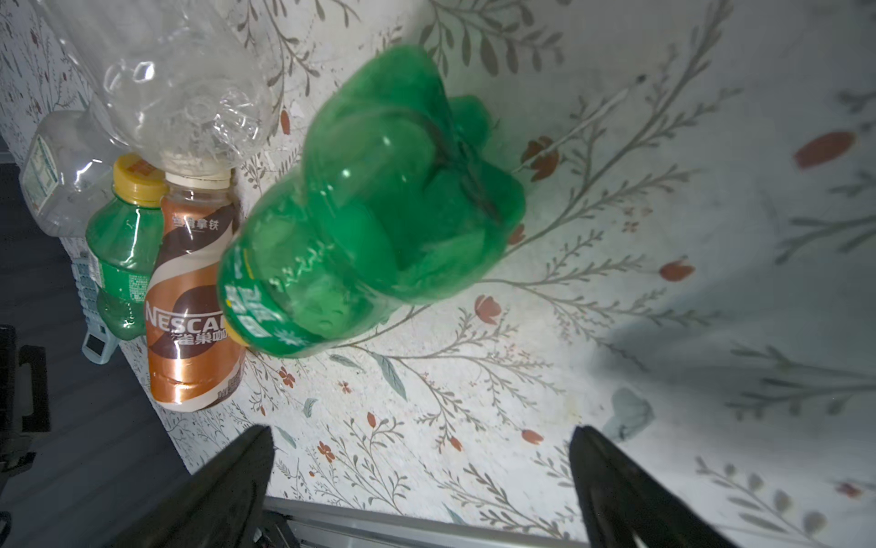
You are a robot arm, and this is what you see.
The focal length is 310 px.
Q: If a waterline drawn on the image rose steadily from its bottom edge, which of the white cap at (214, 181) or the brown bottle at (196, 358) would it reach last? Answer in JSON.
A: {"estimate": "the white cap"}
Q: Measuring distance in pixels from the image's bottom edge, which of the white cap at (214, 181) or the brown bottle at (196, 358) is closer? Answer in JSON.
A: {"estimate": "the brown bottle"}
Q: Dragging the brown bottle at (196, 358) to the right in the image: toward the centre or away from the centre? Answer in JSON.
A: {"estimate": "toward the centre"}
